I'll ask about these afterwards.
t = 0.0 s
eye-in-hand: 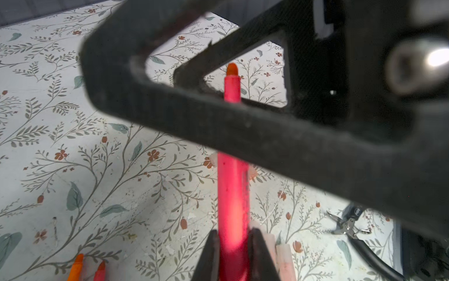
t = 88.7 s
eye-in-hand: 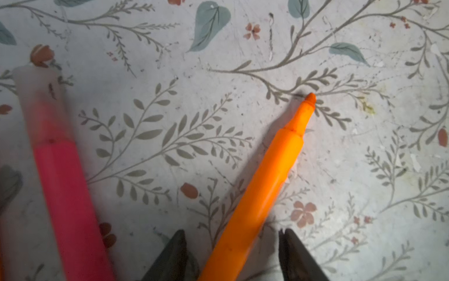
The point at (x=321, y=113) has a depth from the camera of 4.4 inches.
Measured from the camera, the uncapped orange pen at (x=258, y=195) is 3.7 inches away.
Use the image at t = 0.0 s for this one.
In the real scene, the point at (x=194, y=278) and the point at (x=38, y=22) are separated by 21.6 inches, point to point.
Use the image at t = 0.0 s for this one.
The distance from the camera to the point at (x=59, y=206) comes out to 8.7 inches.
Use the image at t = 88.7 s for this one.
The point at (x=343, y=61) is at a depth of 4.6 inches.
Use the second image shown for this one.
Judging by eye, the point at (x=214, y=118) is 4.3 inches from the camera.
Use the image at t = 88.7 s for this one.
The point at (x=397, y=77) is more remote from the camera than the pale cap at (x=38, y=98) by 0.9 inches.
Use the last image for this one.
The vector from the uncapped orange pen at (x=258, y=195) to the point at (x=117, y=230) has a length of 2.8 inches.
